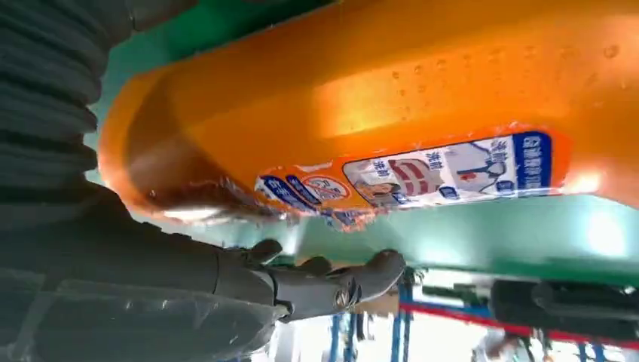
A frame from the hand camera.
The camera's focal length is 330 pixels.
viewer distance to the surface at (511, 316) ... 0.771 metres
